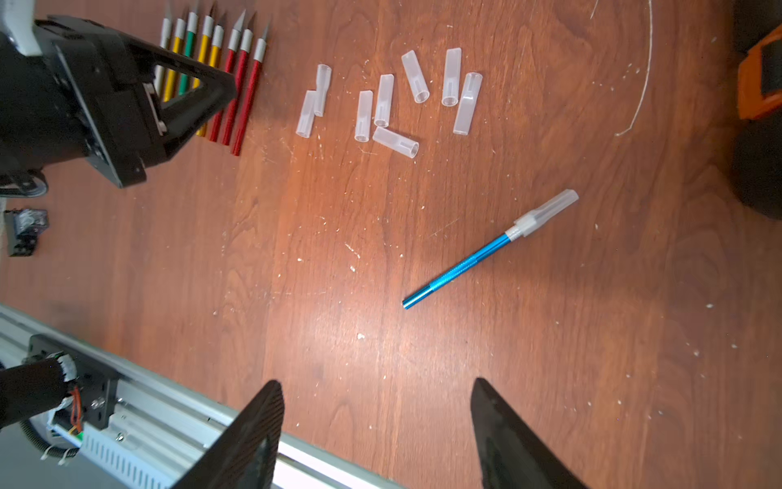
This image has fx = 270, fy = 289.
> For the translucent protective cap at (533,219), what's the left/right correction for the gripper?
Approximately 0.109 meters right.
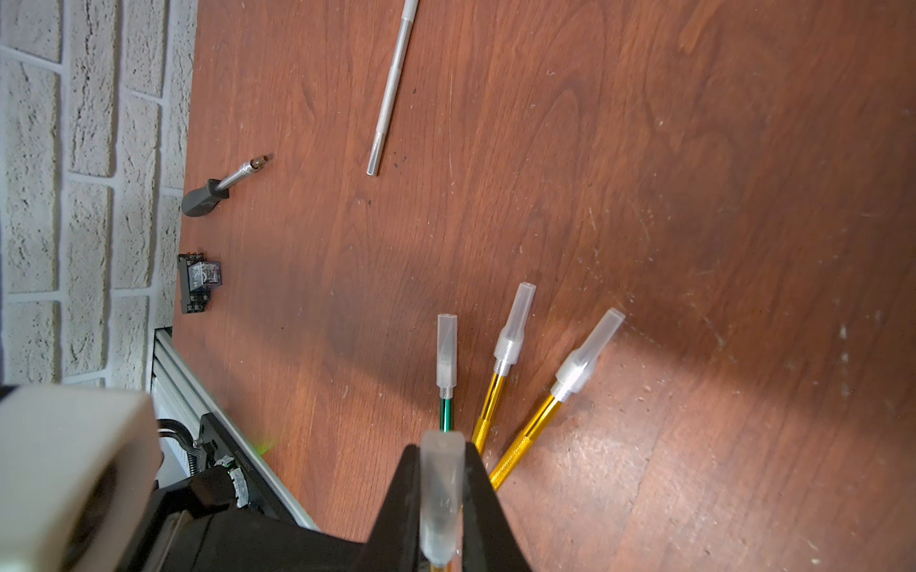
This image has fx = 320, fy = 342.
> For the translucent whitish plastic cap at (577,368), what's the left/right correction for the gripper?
Approximately 0.061 meters right.
